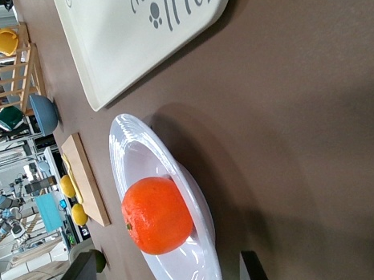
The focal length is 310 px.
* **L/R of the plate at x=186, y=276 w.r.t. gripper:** right
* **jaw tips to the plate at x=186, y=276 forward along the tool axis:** 14.8 centimetres
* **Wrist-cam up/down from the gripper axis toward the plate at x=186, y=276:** down
